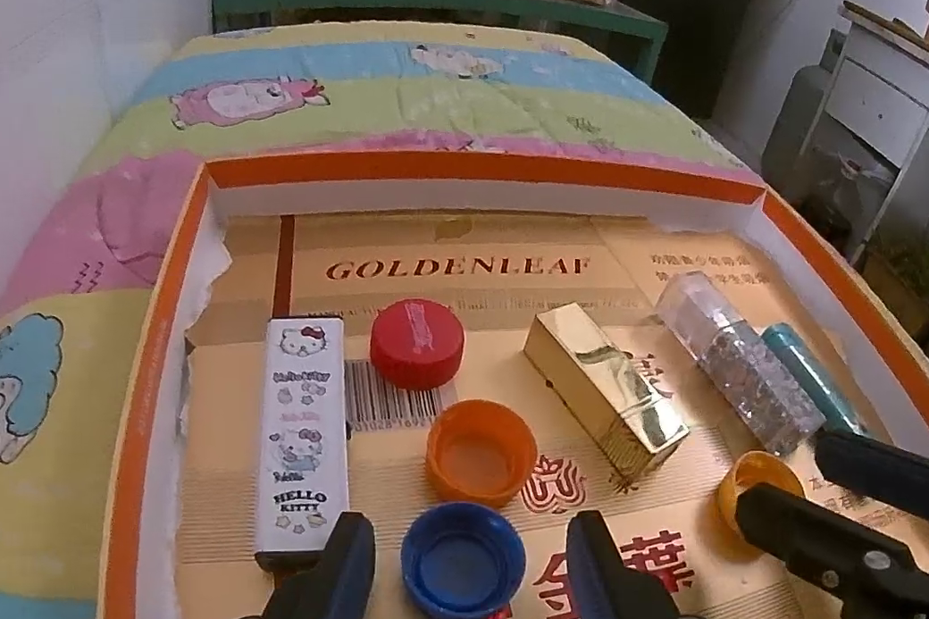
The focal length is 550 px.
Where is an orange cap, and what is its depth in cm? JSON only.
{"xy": [481, 453], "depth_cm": 15.6}
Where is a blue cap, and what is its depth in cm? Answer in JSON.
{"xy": [462, 560], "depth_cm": 13.4}
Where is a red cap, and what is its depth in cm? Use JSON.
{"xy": [415, 341], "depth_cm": 16.8}
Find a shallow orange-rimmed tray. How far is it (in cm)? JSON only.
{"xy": [151, 385], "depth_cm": 13.5}
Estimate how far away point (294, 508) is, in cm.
12.9
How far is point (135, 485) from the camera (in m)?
0.115
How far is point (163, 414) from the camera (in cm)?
14.1
